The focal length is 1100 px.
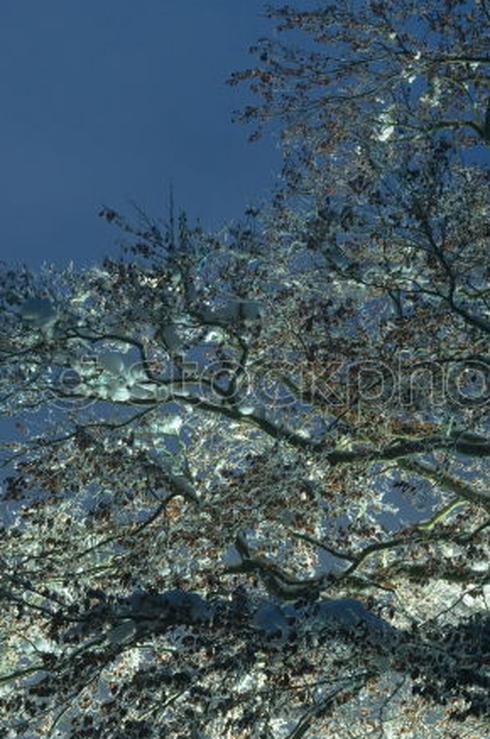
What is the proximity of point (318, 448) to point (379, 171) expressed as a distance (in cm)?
181

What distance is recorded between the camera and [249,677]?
5.78 m

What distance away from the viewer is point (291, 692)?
5.00 metres

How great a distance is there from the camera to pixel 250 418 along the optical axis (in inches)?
257

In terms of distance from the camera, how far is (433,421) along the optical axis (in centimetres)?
644

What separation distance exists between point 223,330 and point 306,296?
69 centimetres

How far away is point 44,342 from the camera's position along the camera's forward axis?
642 cm

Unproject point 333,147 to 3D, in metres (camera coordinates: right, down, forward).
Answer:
(0.66, -1.63, 8.09)

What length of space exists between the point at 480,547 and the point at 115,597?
247 centimetres

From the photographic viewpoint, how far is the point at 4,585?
5.85 metres

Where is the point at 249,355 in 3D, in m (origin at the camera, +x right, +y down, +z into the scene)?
(0.03, -0.08, 6.68)

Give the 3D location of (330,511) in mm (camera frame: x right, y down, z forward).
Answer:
(530, 879, 6759)

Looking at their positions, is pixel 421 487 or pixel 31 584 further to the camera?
pixel 421 487

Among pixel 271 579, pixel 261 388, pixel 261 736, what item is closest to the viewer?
pixel 261 736

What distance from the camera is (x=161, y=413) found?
6.63 meters

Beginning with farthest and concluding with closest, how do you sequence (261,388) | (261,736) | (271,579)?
1. (261,388)
2. (271,579)
3. (261,736)

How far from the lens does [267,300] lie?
695cm

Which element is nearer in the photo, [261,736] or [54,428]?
[261,736]

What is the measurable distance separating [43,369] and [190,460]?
118 centimetres

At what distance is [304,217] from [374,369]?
1.15 meters

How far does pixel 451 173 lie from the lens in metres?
6.71

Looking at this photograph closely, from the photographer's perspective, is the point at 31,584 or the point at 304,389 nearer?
the point at 31,584

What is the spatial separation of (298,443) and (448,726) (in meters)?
2.09
